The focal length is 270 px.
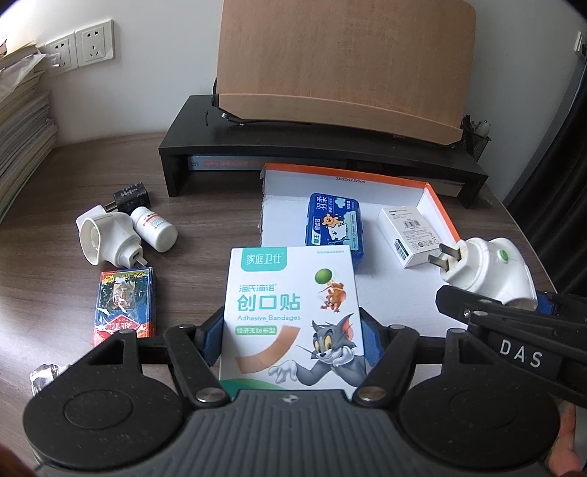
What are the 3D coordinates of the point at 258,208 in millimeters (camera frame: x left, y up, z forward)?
(42, 52, 336)

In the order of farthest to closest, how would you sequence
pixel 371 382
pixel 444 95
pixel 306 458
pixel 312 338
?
pixel 444 95
pixel 312 338
pixel 371 382
pixel 306 458

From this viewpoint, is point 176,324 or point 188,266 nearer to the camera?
point 176,324

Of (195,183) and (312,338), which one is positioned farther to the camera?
(195,183)

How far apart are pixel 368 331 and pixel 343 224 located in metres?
0.183

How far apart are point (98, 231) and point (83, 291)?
0.242 feet

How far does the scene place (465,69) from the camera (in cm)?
30.2

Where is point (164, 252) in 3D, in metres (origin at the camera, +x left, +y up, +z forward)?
(0.139, -0.002, 0.276)

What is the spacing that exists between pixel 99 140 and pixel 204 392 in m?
0.580

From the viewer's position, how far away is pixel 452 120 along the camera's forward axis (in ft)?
1.169

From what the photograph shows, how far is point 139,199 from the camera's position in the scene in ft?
0.991

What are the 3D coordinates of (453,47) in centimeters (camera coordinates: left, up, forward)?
(-25.1, 31.7, 28.0)

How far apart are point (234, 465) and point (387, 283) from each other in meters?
0.270

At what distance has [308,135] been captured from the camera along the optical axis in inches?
12.88

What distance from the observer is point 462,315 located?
0.133m

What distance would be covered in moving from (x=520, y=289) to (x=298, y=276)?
0.135 metres

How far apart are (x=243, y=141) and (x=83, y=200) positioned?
0.847ft

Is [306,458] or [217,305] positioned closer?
[306,458]

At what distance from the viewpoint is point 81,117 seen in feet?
1.269

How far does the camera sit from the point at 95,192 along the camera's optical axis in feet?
1.068

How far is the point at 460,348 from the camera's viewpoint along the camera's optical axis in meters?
0.080

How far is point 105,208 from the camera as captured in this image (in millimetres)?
293

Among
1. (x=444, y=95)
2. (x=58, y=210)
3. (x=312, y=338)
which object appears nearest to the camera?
(x=312, y=338)
